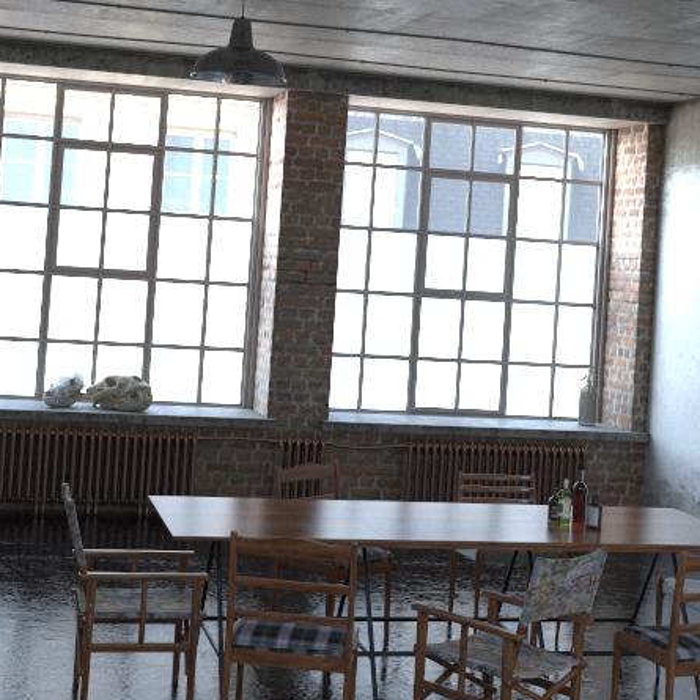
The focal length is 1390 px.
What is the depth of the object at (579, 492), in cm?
755.3
